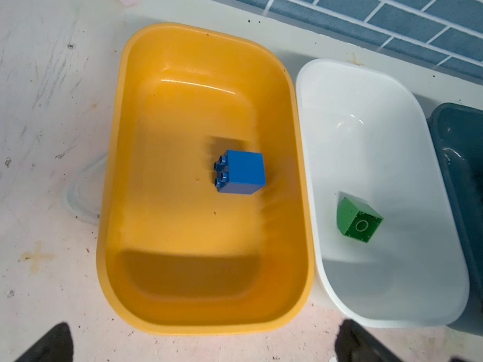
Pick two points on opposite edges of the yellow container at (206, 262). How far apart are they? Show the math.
True span ≈ 16.4 cm
Edge pixels: (106, 171), (307, 195)
Span in pixels = √((307 - 106)² + (195 - 171)²) = 202 px
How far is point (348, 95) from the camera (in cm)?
32.9
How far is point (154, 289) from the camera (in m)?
0.24
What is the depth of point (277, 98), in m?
0.28
